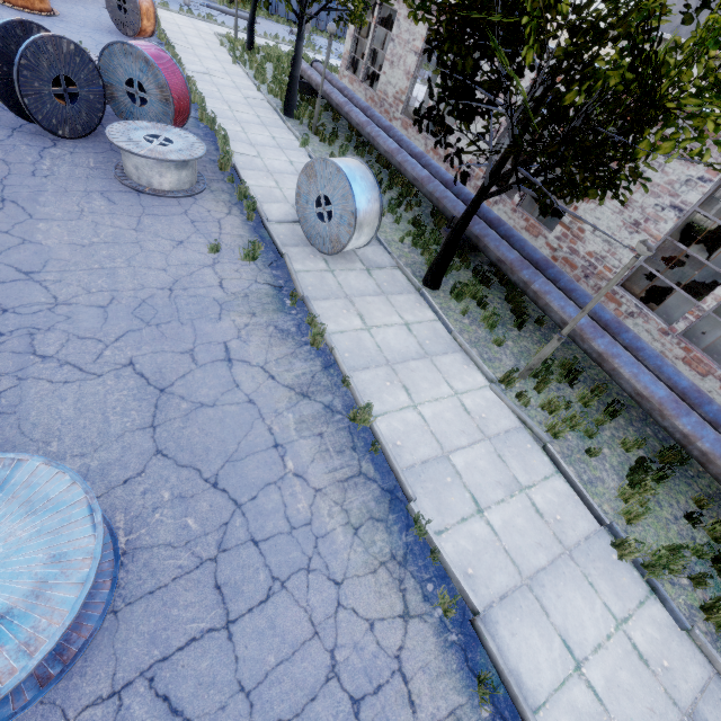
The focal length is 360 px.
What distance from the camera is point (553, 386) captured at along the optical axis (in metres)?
8.09

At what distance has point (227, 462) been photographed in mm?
4867

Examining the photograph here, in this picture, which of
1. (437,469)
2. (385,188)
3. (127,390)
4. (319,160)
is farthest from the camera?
(385,188)

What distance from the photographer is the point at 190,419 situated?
5.12 m

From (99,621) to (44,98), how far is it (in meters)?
10.8

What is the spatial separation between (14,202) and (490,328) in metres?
10.4

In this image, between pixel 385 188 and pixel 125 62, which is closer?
pixel 125 62

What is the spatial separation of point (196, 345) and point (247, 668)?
14.5 feet

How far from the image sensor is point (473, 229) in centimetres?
995

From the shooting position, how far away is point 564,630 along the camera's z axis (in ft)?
15.4

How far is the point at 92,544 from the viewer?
3168mm

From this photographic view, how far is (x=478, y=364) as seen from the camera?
25.4 feet

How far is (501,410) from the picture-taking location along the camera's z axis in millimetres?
7098

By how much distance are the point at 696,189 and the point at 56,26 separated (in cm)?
2290

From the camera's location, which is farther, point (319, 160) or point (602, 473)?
point (319, 160)

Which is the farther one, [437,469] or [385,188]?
[385,188]

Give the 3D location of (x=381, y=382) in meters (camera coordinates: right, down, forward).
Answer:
(0.39, 0.41, 6.66)

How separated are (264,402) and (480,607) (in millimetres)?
4009

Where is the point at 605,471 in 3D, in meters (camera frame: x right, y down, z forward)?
(4.63, 2.10, 6.81)

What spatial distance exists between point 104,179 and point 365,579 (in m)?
9.98

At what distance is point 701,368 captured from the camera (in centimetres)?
881

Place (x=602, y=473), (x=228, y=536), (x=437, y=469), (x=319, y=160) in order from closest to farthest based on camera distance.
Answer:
(x=228, y=536)
(x=437, y=469)
(x=602, y=473)
(x=319, y=160)

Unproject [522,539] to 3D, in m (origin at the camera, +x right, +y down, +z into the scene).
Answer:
(2.41, 2.66, 5.38)
